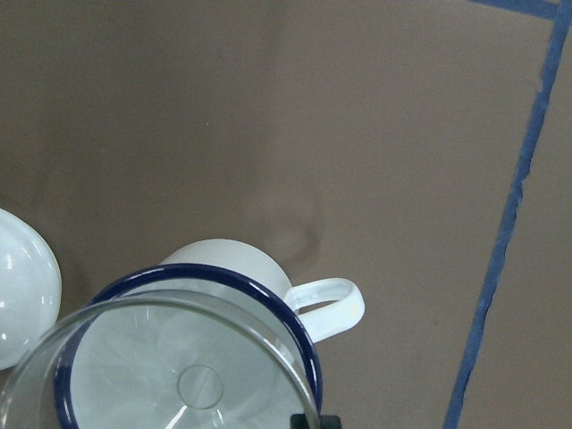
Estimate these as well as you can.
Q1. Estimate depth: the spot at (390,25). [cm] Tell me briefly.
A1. Approximately 24.8cm.

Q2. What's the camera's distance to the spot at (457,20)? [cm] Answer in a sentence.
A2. The spot at (457,20) sits about 24.8cm away.

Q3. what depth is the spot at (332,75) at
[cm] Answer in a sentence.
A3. I'd estimate 25.1cm.

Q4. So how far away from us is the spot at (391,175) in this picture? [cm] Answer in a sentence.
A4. I'd estimate 25.9cm.

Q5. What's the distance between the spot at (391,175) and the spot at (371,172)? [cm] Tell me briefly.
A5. roughly 1.2cm

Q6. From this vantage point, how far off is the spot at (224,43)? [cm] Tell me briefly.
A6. Close to 24.8cm.

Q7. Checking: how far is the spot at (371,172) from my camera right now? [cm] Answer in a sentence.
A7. I'd say 25.9cm.

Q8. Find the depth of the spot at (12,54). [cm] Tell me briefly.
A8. Roughly 24.8cm from the viewpoint.

